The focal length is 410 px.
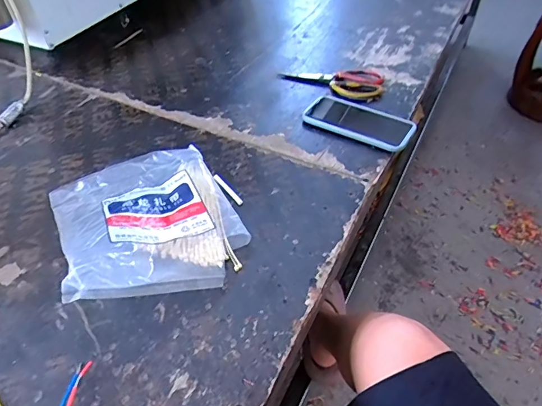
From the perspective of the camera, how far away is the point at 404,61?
81.3 centimetres

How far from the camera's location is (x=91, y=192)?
0.551 meters

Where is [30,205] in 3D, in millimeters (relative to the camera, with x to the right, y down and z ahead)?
(-317, 3, 544)

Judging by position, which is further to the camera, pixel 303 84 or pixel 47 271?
pixel 303 84

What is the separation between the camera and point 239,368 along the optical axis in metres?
0.389

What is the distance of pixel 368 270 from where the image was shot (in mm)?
1115

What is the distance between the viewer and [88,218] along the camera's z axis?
0.477 metres

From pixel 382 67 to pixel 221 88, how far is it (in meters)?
0.323

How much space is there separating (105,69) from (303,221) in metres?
0.535

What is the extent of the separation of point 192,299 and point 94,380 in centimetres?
11.6

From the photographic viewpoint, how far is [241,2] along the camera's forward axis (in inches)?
42.17

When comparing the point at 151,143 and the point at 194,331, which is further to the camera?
the point at 151,143

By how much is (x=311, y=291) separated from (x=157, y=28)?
2.610 feet

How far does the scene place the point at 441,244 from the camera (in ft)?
3.807

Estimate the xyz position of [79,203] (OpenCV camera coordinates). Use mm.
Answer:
(-250, 0, 538)

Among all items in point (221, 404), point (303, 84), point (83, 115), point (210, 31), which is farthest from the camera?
point (210, 31)

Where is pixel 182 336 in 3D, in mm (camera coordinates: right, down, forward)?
(-88, 134, 412)

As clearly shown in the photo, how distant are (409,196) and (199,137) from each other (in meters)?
0.840

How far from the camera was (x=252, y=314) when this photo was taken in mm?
430

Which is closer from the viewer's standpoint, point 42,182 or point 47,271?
point 47,271

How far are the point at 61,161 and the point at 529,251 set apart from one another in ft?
3.821

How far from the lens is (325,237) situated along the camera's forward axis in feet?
1.635

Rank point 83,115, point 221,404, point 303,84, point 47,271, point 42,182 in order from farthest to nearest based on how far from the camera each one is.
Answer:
point 303,84
point 83,115
point 42,182
point 47,271
point 221,404
